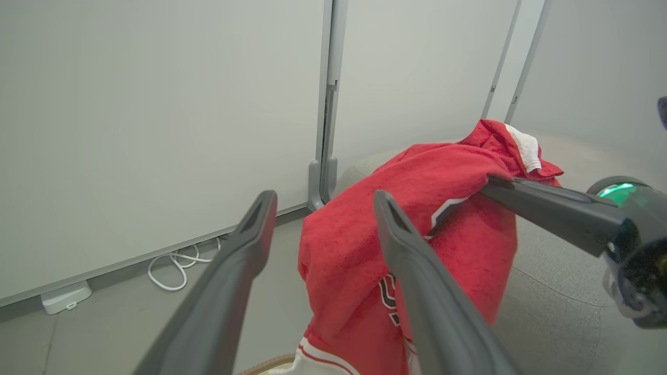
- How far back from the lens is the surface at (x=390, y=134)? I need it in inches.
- 41.4 in
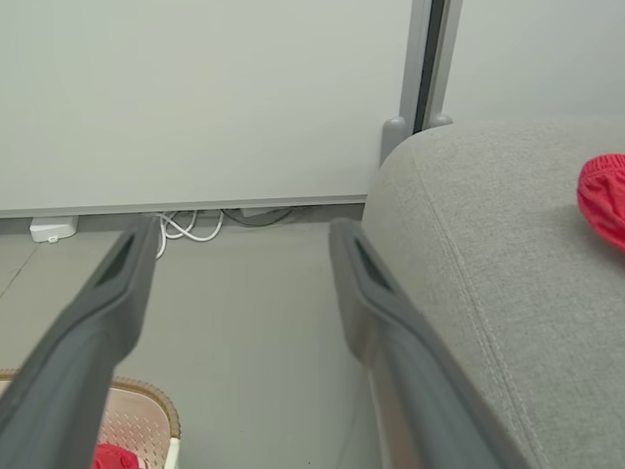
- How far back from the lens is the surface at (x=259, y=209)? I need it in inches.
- 37.4 in
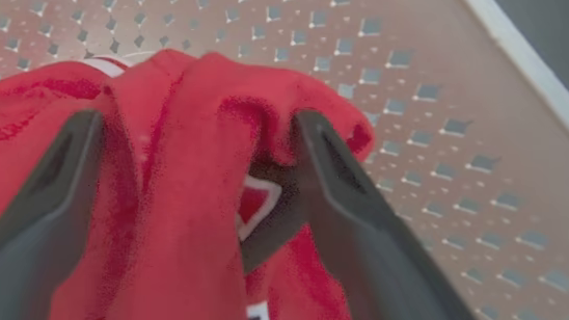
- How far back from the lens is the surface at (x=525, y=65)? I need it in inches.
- 5.0 in
